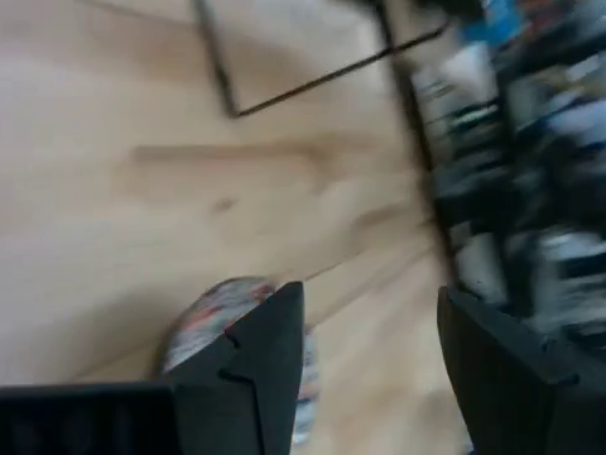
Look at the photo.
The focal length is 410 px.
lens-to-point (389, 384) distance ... 502mm
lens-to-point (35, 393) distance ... 37mm
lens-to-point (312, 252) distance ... 416mm
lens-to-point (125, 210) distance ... 235mm
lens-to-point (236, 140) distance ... 345mm
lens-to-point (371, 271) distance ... 517mm
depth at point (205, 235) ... 274mm
